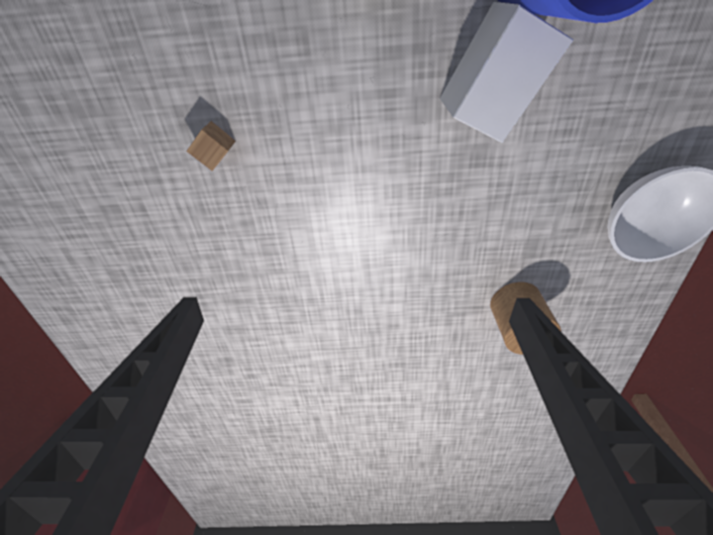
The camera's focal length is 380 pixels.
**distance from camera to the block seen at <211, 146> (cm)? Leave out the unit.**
31.1

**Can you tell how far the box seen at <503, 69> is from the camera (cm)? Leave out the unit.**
24.8

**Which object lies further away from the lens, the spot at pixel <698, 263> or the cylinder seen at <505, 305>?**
spot at pixel <698, 263>

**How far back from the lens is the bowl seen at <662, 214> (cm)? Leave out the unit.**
36.8

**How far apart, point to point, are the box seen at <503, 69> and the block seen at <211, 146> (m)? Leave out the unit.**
0.226

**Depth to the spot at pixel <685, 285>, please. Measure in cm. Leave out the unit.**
136.3

